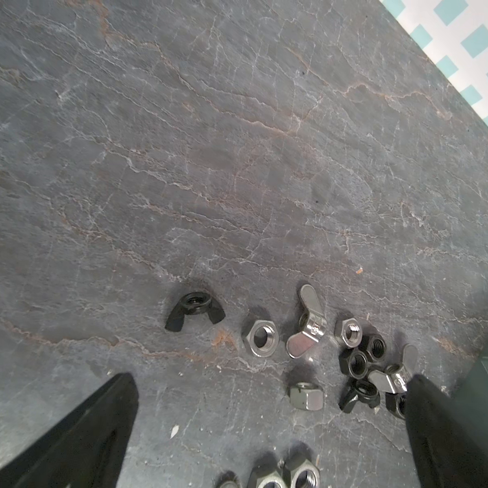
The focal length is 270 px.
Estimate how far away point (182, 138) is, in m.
0.214
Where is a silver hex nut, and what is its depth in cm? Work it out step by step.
Pixel: (307, 393)
Endpoints: (289, 396), (324, 396)
Span in the image = 324 − 289 = 35 px
True span ≈ 2.4 cm
Distance from the camera = focal length × true span ÷ span in the image = 270 × 2.4 ÷ 35 = 18.5 cm
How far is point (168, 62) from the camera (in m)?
0.223
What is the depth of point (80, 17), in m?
0.202
